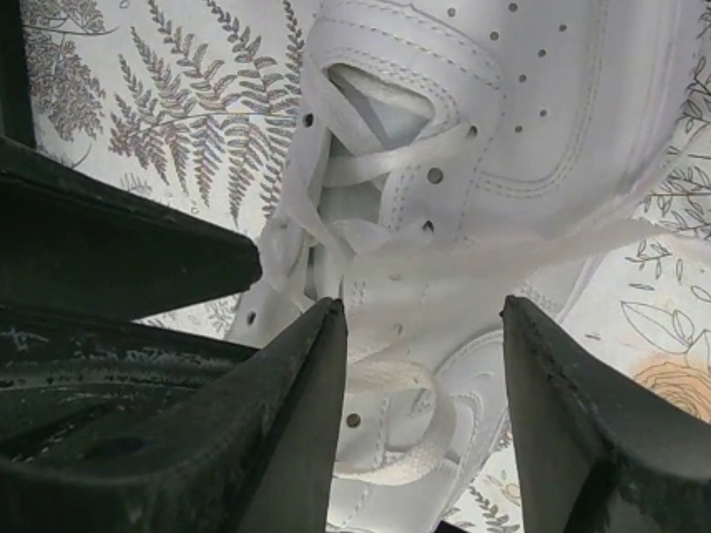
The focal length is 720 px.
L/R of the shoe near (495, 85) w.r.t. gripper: Right.
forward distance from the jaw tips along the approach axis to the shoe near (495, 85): 4.7 cm.
